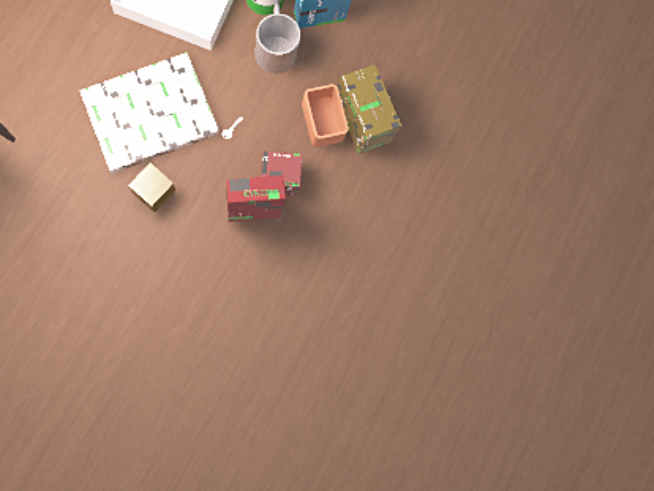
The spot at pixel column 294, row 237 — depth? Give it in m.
Roughly 1.41 m
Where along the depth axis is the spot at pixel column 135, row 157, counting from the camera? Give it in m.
Roughly 1.38 m
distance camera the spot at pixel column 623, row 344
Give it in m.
Roughly 1.45 m
